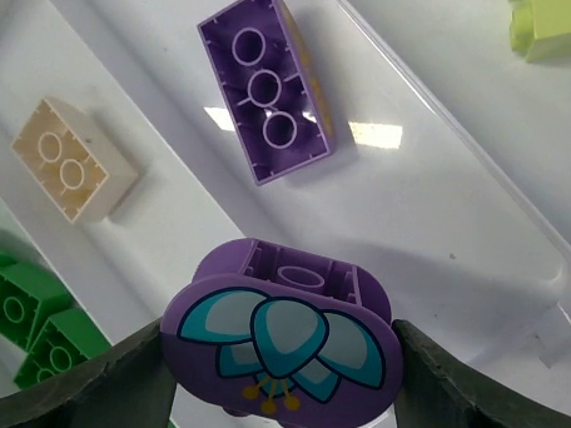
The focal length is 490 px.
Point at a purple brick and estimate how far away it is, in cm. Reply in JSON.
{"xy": [257, 51], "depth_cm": 17.9}
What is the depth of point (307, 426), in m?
0.126
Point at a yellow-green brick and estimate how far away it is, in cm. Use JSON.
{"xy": [560, 18], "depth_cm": 13.8}
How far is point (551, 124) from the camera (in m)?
0.170
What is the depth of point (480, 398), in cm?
8.7
